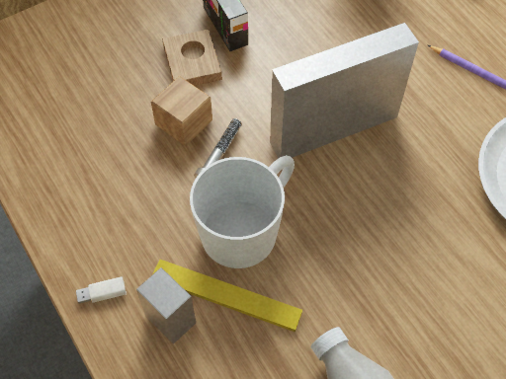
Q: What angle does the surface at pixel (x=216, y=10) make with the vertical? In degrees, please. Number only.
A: 1
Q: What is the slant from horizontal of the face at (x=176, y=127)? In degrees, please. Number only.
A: 90
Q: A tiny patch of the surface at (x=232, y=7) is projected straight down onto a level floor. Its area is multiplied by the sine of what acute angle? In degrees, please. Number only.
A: 90
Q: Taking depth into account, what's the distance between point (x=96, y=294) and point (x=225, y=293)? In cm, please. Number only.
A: 12
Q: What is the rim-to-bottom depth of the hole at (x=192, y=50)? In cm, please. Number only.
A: 1
